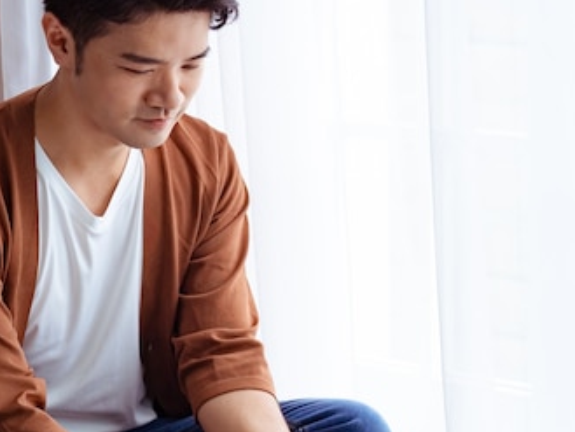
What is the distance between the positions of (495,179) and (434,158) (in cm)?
8

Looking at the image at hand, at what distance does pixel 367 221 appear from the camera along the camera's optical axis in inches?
89.1

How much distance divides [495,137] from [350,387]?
0.44 metres

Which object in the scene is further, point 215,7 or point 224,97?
point 224,97

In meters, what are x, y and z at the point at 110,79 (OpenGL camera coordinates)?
(-0.20, 0.15, -1.92)

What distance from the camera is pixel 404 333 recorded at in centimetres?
223

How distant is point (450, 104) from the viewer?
208cm

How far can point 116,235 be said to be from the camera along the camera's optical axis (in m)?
2.09

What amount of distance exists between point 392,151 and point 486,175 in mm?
181

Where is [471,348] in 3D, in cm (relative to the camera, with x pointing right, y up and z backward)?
(23, -16, -209)

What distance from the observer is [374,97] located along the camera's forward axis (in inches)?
88.3

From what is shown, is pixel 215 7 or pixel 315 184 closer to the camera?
pixel 215 7

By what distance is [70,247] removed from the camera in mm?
2059

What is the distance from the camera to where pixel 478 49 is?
6.81 feet

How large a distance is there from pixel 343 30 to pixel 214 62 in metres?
0.27

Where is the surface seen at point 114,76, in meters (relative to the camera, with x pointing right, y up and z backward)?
(-0.20, 0.16, -1.91)

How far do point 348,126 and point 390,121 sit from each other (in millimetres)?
70

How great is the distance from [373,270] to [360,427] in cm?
25

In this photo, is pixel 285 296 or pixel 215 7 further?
pixel 285 296

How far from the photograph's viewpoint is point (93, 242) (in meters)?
2.07

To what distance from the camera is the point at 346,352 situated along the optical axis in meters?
2.30
